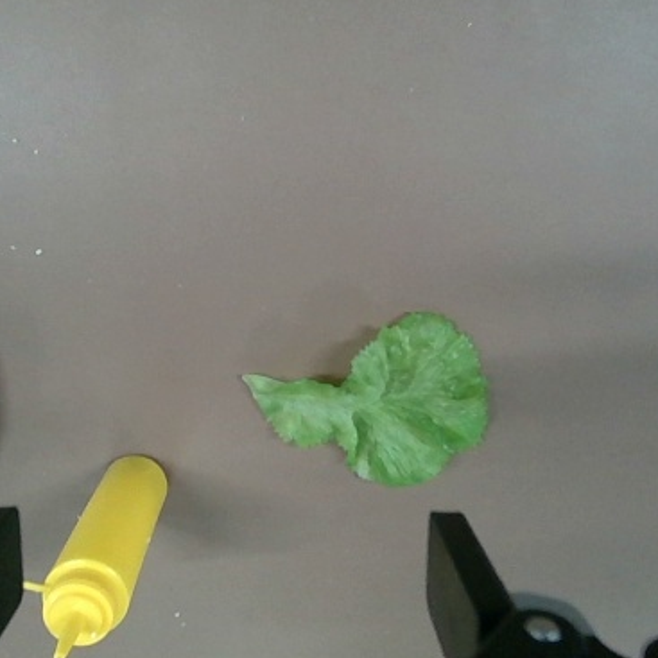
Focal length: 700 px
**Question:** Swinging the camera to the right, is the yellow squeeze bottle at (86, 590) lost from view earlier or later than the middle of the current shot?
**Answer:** Earlier.

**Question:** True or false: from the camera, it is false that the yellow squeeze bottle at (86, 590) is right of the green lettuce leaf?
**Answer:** True.

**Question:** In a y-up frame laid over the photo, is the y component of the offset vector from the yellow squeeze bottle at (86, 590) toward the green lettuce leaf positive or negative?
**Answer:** Positive.

